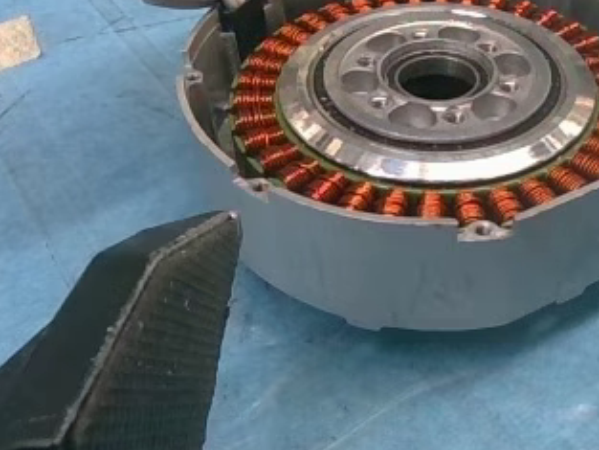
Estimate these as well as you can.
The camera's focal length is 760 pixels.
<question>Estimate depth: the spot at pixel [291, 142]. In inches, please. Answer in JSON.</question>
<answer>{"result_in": 5.4}</answer>
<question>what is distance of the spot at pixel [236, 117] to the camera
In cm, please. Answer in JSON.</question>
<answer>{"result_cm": 14.2}</answer>
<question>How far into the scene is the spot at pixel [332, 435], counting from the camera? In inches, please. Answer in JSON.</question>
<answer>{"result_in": 4.7}</answer>
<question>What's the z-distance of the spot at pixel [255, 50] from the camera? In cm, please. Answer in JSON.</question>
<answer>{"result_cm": 15.7}</answer>
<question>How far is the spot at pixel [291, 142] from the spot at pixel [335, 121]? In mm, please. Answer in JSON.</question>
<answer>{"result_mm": 9}</answer>
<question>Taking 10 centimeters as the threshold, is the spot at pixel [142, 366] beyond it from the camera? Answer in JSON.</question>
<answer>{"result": false}</answer>
